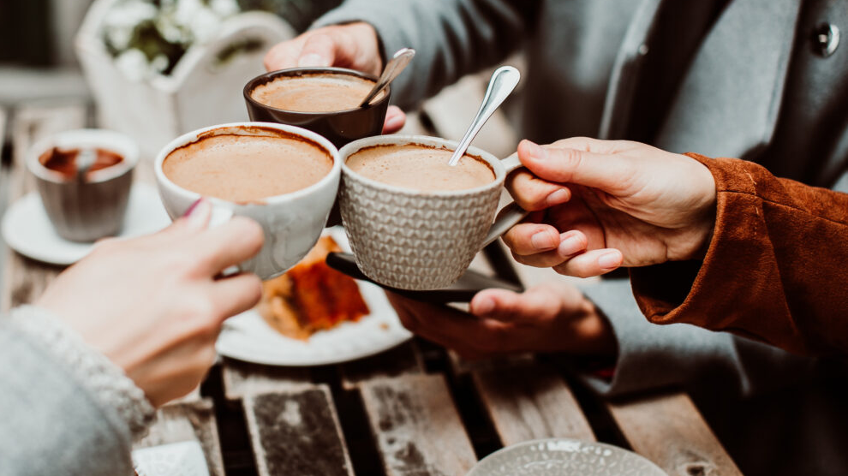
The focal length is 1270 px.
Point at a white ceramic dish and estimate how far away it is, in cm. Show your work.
Location: (319, 343)
Edges: (217, 349), (398, 319)
Size in the image = √((398 - 217)² + (349 - 319)²) = 183 px
Real size ≈ 13.7 cm
Depth = focal length · real size / size in the image = 1270 · 13.7 / 183 = 95.1 cm
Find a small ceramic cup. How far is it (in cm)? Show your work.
Location: (421, 220)
Edges: (345, 224), (525, 212)
Size in the image = √((525 - 345)² + (224 - 212)²) = 180 px
Real size ≈ 10.8 cm
Depth = focal length · real size / size in the image = 1270 · 10.8 / 180 = 76.2 cm
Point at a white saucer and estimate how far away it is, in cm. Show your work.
Location: (62, 250)
Edges: (2, 236), (164, 212)
Size in the image = √((164 - 2)² + (236 - 212)²) = 164 px
Real size ≈ 13.9 cm
Depth = focal length · real size / size in the image = 1270 · 13.9 / 164 = 107.6 cm
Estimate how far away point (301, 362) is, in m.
0.920
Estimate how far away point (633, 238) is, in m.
0.858
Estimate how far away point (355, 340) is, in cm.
95.0
